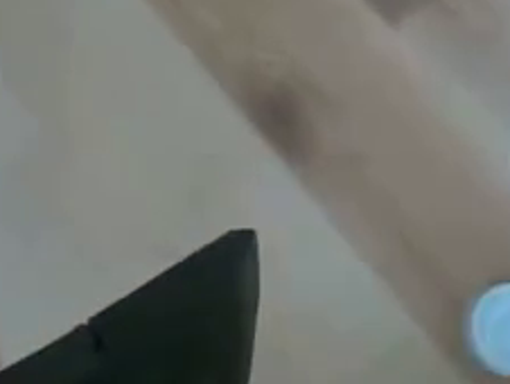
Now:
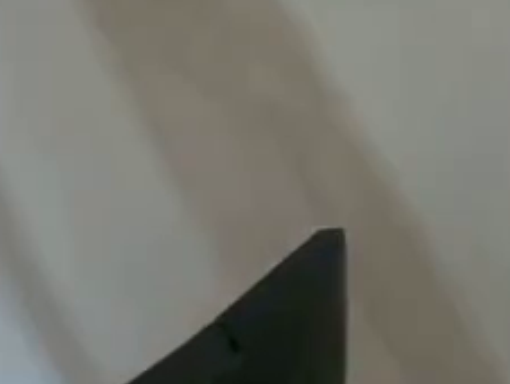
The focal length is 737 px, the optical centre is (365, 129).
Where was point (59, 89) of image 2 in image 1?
out of view
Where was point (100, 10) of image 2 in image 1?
out of view
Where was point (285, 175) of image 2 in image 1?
out of view
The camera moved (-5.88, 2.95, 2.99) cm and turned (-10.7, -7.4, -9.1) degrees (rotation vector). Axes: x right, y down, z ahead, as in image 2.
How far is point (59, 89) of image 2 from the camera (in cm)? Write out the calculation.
In image 1: out of view, so can't triangulate
Depth by eye ≈ 18.9 cm
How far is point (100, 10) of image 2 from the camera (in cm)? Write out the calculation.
In image 1: out of view, so can't triangulate
Depth by eye ≈ 18.7 cm
